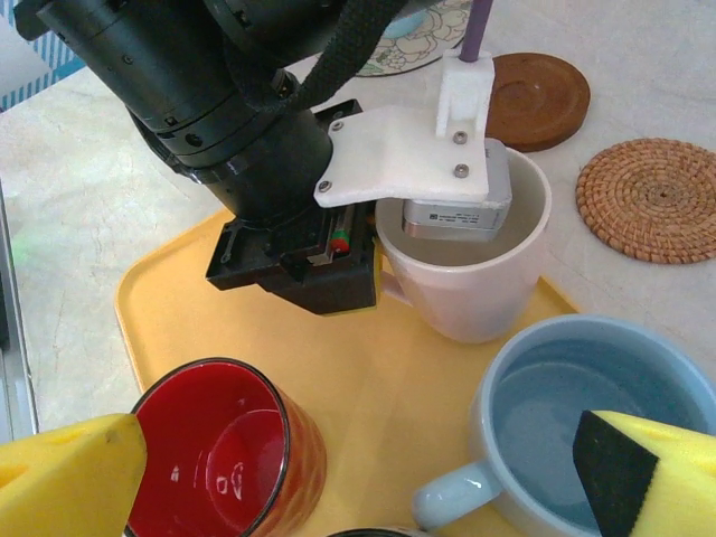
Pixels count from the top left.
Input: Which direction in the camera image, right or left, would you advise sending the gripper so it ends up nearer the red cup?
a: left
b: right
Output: a
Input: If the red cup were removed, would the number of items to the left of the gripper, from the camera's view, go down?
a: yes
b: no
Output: a
